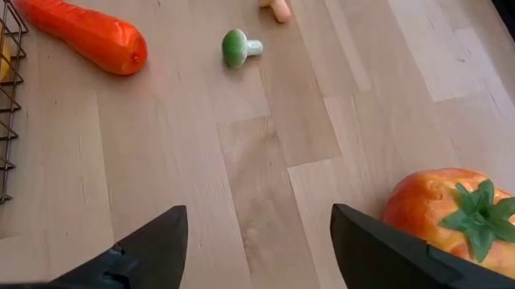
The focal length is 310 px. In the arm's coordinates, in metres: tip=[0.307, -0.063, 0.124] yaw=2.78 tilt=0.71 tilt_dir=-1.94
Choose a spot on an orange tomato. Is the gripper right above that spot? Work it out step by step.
Orange tomato: at (457, 221)
Spot straight below the gripper: (239, 256)
Gap right in the image ≈ 0.125 m
Gap up in the image ≈ 0.015 m
Image right, in the arm's axes = (cos(yaw), sin(yaw)) = (cos(2.78), sin(2.78)) = (-0.935, 0.354)
Image up, in the arm's axes = (-sin(yaw), cos(yaw)) = (-0.354, -0.935)
Move = gap right · image right + gap up · image up = 0.125 · (-0.935, 0.354) + 0.015 · (-0.354, -0.935) = (-0.122, 0.030) m
Target = tip + move = (0.307, -0.063) + (-0.122, 0.030) = (0.185, -0.033) m
Length of the move = √((-0.122)² + 0.030²) = 0.126 m
Lined up (within 0.02 m)? 0.126 ≥ 0.02, so no
